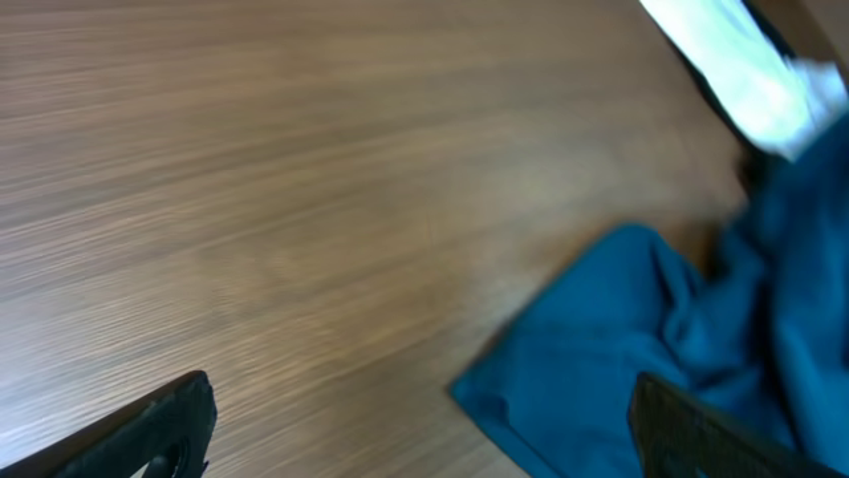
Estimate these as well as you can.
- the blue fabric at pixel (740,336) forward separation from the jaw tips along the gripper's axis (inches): 8.7
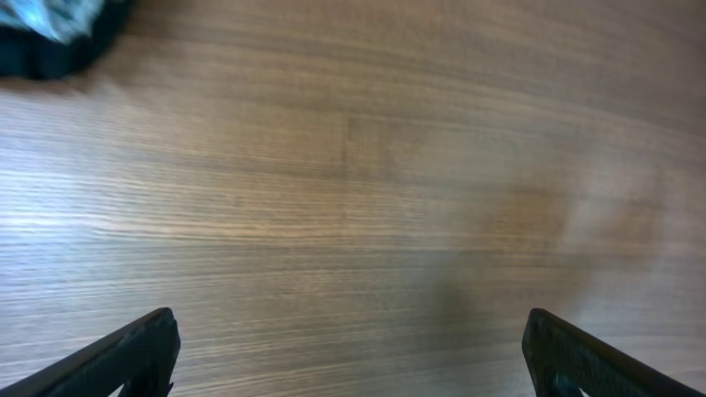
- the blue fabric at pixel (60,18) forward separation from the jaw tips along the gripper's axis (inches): 4.9
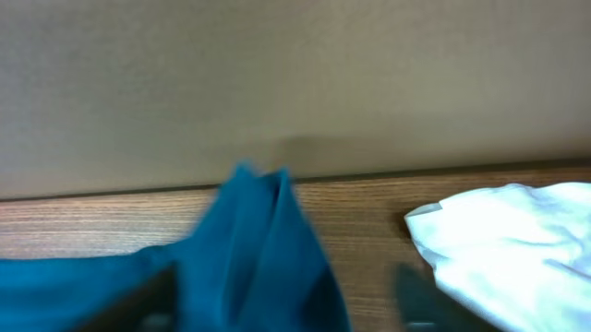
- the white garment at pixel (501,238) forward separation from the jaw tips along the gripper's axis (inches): 3.6
